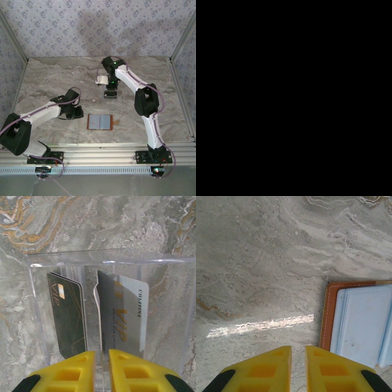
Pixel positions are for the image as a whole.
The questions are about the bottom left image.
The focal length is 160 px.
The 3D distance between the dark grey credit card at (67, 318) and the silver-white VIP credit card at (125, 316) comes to 47 millimetres.
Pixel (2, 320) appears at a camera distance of 154 millimetres.
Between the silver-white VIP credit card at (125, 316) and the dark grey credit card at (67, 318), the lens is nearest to the silver-white VIP credit card.
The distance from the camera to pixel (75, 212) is 130 millimetres.
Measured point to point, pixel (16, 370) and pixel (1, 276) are 108 millimetres apart.
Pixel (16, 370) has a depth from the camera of 176 millimetres.
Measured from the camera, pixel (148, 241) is 144 millimetres away.
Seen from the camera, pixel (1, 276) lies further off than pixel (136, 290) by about 48 millimetres.
